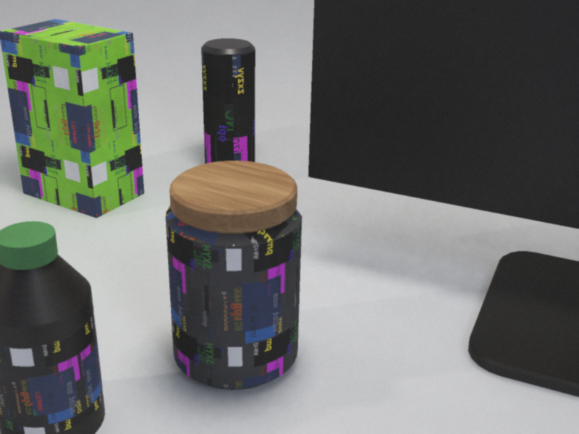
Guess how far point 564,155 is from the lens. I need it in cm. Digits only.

49.9

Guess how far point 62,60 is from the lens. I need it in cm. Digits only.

63.4

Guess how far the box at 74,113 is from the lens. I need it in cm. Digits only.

65.0

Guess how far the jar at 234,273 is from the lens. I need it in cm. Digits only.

43.2

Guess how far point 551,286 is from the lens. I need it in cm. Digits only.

57.8

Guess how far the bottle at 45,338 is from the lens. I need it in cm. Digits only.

39.1

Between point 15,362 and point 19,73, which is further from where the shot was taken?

point 19,73

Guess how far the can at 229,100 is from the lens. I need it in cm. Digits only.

73.7

